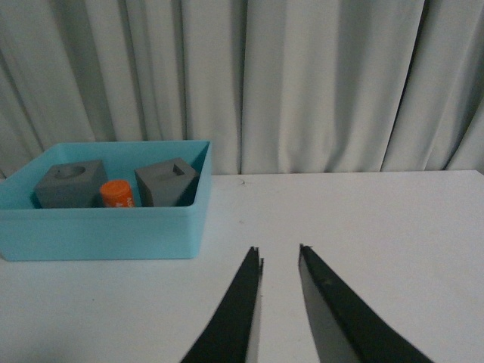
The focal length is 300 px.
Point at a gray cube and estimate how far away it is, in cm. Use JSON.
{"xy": [69, 185], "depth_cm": 50.0}
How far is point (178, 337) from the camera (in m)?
0.354
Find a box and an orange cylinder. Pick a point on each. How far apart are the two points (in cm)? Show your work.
Box: pixel (69, 237), depth ≈ 43.4 cm
Orange cylinder: pixel (116, 193), depth ≈ 47.7 cm
Difference across the image ≈ 8.1 cm
Depth difference = 47.7 − 43.4 = 4.3 cm
Distance = √(difference across the image² + depth difference²) = √(8.1² + 4.3²) = 9.2 cm
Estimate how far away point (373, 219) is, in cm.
54.8
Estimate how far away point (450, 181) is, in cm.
65.7
